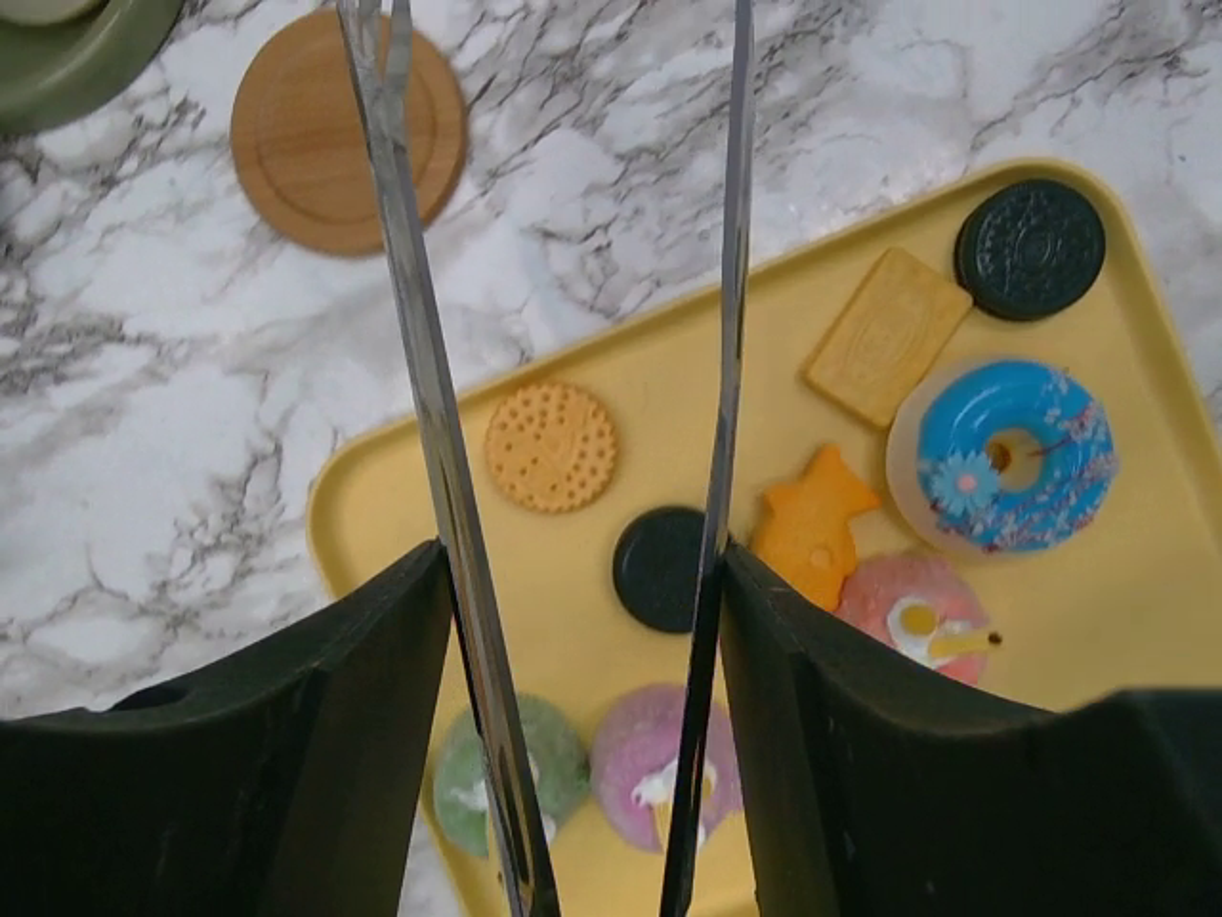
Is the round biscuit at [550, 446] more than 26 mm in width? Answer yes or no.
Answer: Yes
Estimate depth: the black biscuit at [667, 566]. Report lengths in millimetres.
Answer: 263 mm
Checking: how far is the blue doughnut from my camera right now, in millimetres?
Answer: 245 mm
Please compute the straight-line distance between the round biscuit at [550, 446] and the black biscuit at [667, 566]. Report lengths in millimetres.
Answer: 59 mm
